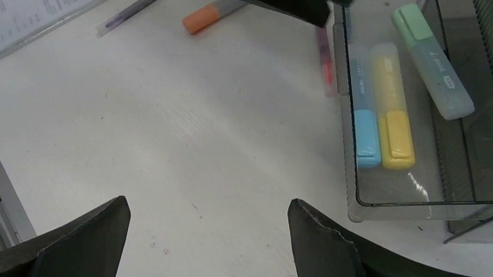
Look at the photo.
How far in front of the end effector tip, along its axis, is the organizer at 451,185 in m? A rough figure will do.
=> 0.10 m
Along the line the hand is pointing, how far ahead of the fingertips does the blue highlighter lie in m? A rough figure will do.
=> 0.10 m
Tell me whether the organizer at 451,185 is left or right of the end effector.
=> right
